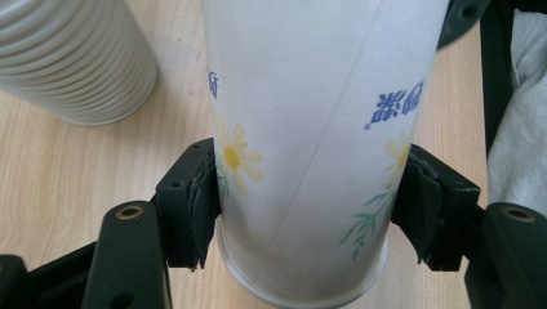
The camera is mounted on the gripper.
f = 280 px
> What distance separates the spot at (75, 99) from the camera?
Roughly 14 centimetres
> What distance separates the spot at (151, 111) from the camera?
Roughly 18 centimetres
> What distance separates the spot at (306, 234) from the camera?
Roughly 7 centimetres
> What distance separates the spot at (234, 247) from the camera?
Roughly 9 centimetres
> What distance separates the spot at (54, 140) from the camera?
Roughly 17 centimetres
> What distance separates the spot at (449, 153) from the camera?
Roughly 19 centimetres
